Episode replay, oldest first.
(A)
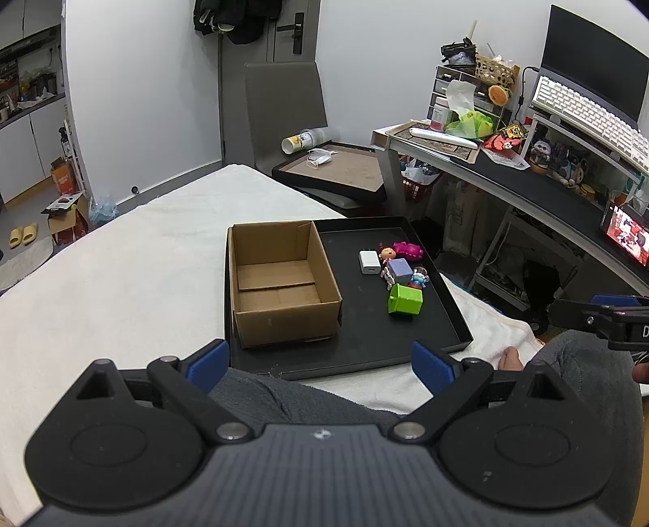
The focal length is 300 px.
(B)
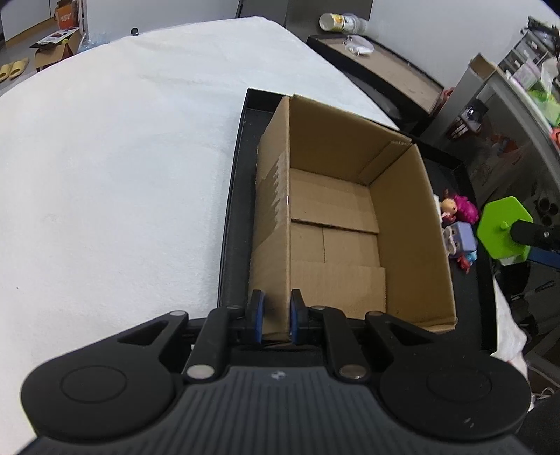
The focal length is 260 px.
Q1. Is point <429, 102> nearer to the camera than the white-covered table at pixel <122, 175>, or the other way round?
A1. The white-covered table at pixel <122, 175>.

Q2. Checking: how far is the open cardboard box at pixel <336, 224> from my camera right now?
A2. 26.2cm.

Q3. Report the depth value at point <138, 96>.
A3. 30.0cm.

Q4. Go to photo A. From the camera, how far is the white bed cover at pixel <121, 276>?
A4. 55.1cm.

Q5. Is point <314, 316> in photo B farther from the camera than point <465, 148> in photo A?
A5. No.

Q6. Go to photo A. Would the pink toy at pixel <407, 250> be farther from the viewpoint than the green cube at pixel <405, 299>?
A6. Yes.

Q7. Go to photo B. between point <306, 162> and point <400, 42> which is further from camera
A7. Point <400, 42>.

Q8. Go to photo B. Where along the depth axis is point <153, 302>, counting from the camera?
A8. 20.6cm.

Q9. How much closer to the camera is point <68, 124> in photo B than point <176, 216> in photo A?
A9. 46.9cm.

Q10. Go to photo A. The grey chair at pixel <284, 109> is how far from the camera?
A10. 104.0cm.

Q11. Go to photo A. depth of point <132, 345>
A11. 43.5cm.

